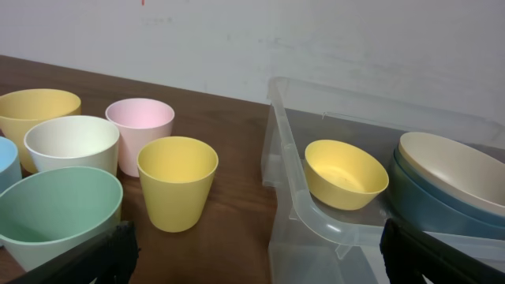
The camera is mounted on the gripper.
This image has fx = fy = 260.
Query: How much farther forward along the approach axis is the blue bowl located at [422, 207] than the fingertips? A rough figure will do.
Result: 18 cm.
Query: Project the fingertip-to-cream bowl located at [458, 169] vector onto the approach axis: how long is it? A rough figure will do.
Result: 27 cm.
Query: What is the depth gap between the gripper fingertips and the yellow bowl located at [346, 173], along the approach direction only? A rough figure will do.
Result: 27 cm.
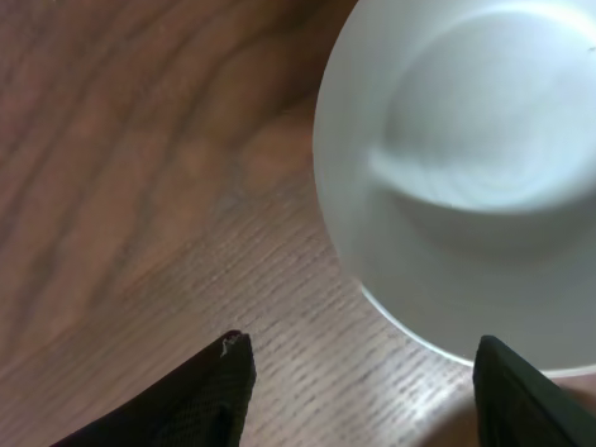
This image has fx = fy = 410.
Query: How much farther forward along the approach axis is the white bowl located at [514, 170] than the fingertips? A rough figure will do.
Result: 7 cm.
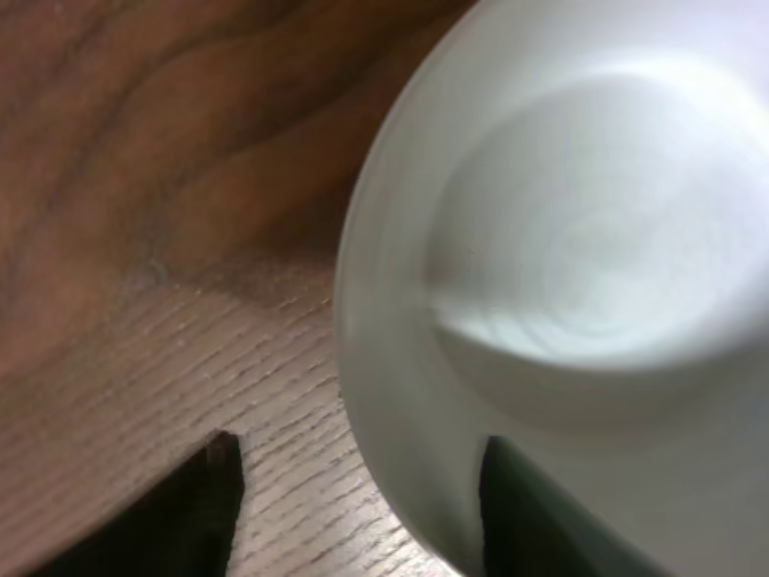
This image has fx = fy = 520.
Query: How much farther forward along the approach axis is the white bowl located at [599, 241] than the fingertips? A rough figure will do.
Result: 4 cm.
